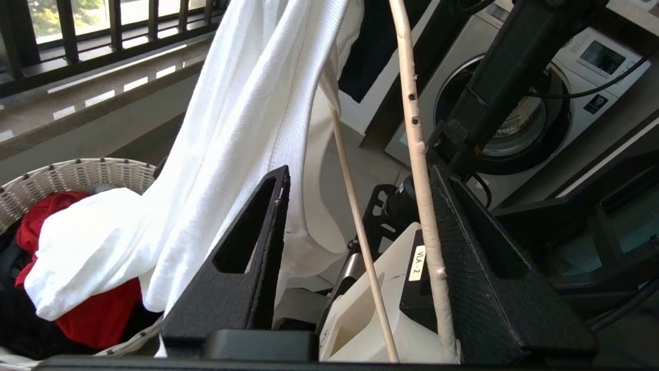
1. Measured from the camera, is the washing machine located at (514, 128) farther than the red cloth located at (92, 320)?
yes
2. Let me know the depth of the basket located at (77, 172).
2.2 ft
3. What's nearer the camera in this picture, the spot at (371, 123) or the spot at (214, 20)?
the spot at (214, 20)
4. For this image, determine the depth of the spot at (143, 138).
3.7 ft
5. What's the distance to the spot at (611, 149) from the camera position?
4.2 ft
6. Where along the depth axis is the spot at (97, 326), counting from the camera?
1.7 ft
